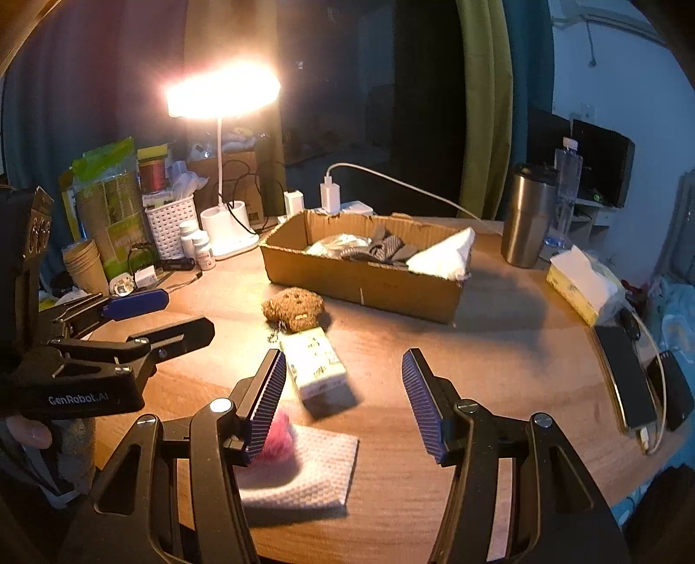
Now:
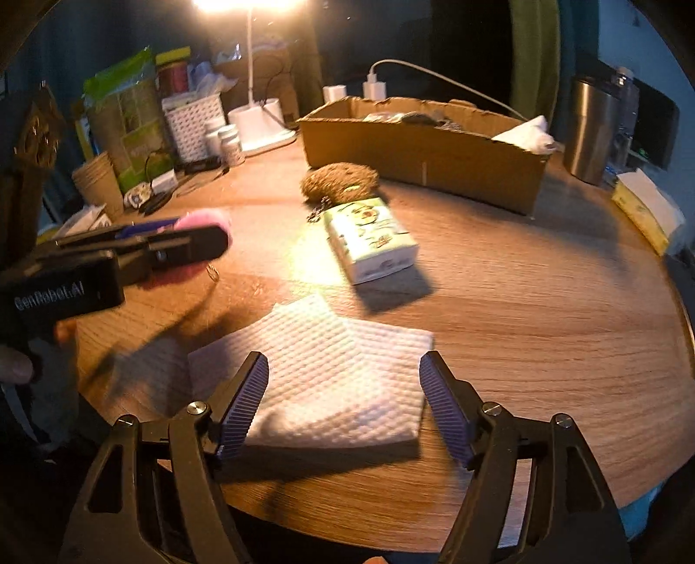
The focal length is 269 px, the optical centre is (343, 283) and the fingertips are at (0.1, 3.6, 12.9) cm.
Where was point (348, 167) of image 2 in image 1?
[299, 294]
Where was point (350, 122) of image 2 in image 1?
[301, 254]
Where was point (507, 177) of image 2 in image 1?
[429, 298]
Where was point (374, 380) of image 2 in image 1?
[316, 469]
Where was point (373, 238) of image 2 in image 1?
[314, 368]
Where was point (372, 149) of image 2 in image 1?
[319, 276]
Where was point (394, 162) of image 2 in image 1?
[337, 287]
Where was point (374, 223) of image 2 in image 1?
[316, 355]
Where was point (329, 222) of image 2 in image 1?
[283, 351]
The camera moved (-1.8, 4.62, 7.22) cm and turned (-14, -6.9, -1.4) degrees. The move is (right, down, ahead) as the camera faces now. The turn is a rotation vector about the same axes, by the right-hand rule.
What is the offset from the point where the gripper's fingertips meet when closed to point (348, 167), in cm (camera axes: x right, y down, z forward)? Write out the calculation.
Same point in image 1: (299, 294)
Lens distortion: too large to triangulate
Estimated depth ≈ 23.7 cm
Right of the camera ≈ 0.4 cm
Down from the camera ≈ -11.0 cm
Offset = (right, down, depth) - fingertips = (0.4, -11.0, 23.7) - (0.1, 3.6, 12.9) = (0.3, -14.6, 10.8) cm
Would closing now pinch that exact spot? no
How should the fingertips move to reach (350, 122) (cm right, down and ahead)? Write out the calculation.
Same point in image 1: (301, 254)
Lens distortion: too large to triangulate
Estimated depth ≈ 22.7 cm
Right of the camera ≈ 0.7 cm
Down from the camera ≈ -15.7 cm
Offset = (right, down, depth) - fingertips = (0.7, -15.7, 22.7) - (0.1, 3.6, 12.9) = (0.6, -19.3, 9.8) cm
Would closing now pinch that exact spot? no
